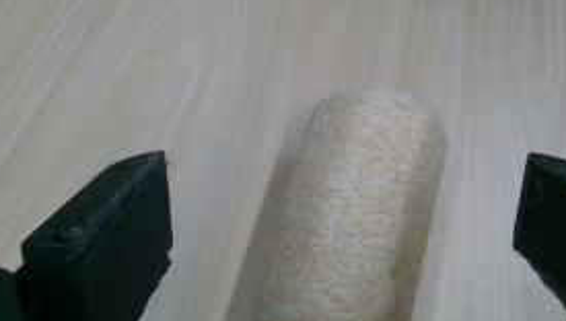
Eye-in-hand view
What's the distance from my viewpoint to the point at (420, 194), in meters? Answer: about 0.135 m
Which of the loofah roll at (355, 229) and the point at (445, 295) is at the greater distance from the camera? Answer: the point at (445, 295)
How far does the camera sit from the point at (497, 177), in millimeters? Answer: about 182 mm
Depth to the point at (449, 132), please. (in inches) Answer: about 7.6 in
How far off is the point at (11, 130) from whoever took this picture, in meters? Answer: about 0.198 m
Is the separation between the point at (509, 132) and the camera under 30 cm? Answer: yes
